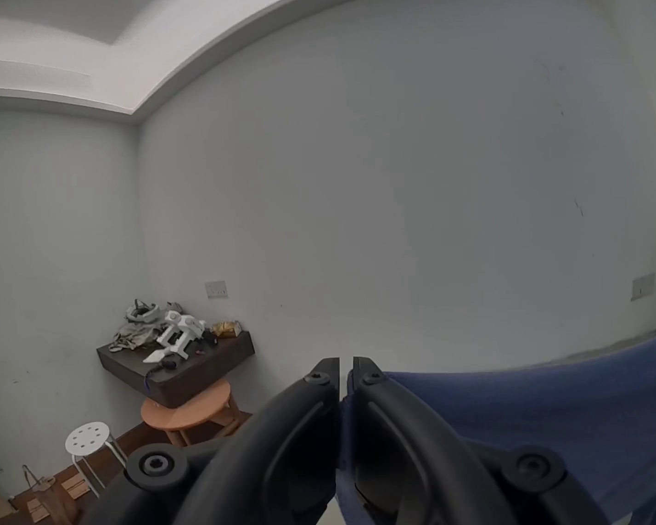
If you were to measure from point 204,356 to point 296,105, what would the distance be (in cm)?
122.3

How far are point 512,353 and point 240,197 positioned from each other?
1439 millimetres

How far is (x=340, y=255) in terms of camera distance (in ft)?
3.54

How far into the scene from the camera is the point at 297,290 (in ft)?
3.91

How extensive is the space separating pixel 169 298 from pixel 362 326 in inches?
54.03

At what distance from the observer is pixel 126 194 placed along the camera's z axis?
59.95 inches

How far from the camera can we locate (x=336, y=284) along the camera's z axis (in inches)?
43.63

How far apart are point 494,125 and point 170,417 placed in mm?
1686

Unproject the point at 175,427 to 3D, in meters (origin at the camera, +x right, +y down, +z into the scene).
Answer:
(-0.573, 0.618, 0.743)

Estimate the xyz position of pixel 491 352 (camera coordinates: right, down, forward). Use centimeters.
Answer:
(66.4, 38.1, 89.6)

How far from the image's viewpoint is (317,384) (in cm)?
8.8

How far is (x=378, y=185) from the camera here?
970mm

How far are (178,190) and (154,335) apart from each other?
875mm

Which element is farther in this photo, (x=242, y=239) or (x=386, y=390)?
(x=242, y=239)

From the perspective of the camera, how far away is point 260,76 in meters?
1.09

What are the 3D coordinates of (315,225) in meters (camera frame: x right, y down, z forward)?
(-0.054, -0.158, 1.100)

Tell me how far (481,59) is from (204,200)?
1.52 m

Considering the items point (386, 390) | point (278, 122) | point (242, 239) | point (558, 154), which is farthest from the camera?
point (242, 239)

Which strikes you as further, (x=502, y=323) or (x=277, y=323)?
(x=277, y=323)

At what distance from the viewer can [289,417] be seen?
0.228ft

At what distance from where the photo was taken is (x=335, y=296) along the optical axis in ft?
3.67

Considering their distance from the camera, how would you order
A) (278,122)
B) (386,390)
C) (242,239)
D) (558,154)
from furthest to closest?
(242,239) > (278,122) > (558,154) > (386,390)

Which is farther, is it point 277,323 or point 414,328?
point 277,323
